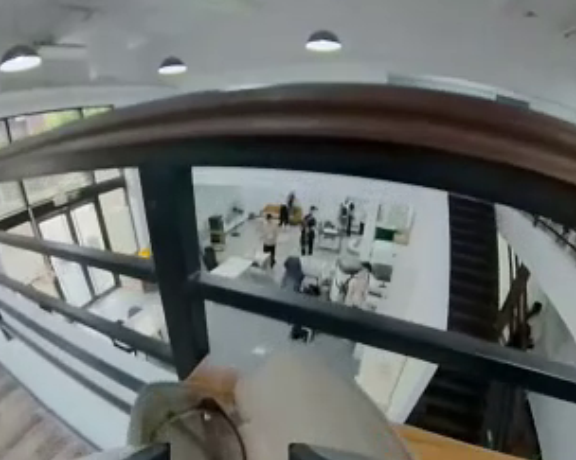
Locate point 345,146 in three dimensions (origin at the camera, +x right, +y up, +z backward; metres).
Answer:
(0.050, 0.072, -0.253)

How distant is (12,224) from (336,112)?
6.425 metres

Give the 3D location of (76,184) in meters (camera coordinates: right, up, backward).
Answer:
(-4.523, 1.227, -5.385)

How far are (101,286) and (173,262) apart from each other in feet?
23.363

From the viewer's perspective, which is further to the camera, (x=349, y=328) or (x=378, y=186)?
(x=378, y=186)

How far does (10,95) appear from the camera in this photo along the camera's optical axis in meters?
3.380

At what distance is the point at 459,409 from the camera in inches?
125.50

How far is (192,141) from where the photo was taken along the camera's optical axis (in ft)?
0.962

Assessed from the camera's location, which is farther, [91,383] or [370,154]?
[91,383]

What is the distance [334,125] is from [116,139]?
255 millimetres

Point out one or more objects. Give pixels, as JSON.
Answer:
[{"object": "case", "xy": [298, 394]}]

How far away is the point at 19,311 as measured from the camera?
0.858 meters

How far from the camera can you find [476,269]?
493.9 cm

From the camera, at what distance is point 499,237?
5.338 metres

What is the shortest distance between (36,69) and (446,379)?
25.312 ft

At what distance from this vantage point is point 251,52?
5.882 meters

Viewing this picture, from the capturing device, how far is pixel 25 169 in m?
0.414

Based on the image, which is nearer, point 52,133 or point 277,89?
point 277,89
